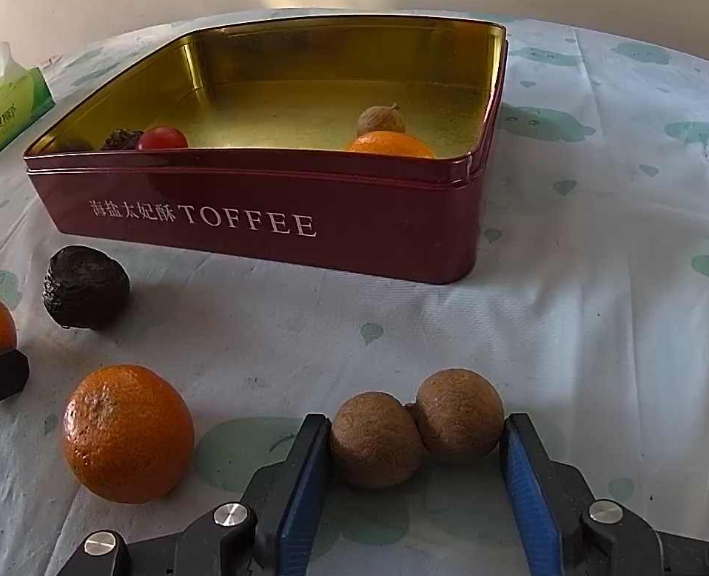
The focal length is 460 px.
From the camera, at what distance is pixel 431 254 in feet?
0.50

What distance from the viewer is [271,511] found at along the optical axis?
7.8 centimetres

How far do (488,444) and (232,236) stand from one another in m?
0.12

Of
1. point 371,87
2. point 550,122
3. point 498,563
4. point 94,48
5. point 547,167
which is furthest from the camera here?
point 94,48

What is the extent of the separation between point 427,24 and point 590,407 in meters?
0.24

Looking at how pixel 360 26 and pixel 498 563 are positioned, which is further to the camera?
pixel 360 26

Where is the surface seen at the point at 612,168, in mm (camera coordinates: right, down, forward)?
(129, -64, 200)

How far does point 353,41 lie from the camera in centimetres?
27.2

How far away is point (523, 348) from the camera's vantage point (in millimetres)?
139

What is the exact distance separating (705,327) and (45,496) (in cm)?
24.6

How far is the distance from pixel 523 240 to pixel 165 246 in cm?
15.6

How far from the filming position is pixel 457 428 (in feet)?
0.34

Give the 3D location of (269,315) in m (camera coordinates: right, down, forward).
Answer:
(-0.030, 0.010, 0.162)

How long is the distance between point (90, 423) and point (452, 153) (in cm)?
19.6

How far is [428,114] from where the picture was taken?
251mm

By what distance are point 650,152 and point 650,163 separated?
1.3cm

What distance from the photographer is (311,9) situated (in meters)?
0.46

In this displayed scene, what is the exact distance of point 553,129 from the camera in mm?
231

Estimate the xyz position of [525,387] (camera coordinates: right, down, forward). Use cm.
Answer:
(5.1, 3.0, 12.9)

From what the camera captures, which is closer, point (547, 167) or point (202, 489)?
point (202, 489)

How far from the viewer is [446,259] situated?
0.15 meters

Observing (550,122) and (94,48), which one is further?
(94,48)

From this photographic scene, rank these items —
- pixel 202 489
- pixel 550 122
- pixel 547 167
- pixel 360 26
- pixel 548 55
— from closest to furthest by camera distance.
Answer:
pixel 202 489 < pixel 547 167 < pixel 550 122 < pixel 360 26 < pixel 548 55
